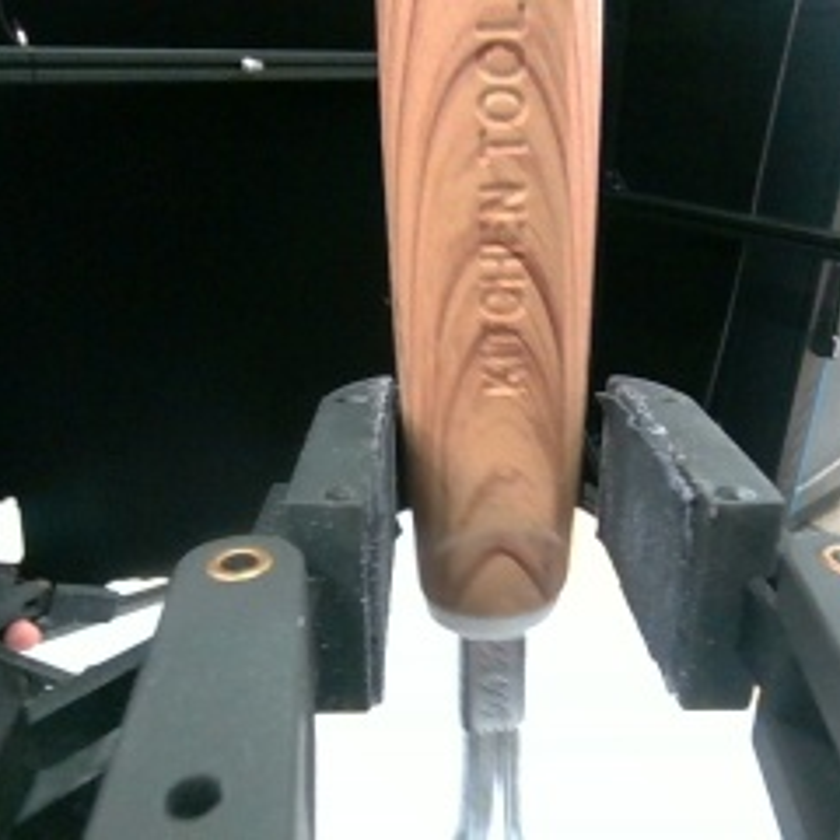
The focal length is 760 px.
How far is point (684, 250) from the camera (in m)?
1.424
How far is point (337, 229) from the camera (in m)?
1.232
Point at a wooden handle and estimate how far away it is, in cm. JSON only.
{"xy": [491, 61], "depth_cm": 8.0}
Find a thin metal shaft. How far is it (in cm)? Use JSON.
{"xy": [491, 673], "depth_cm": 11.3}
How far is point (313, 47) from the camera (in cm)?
114.1
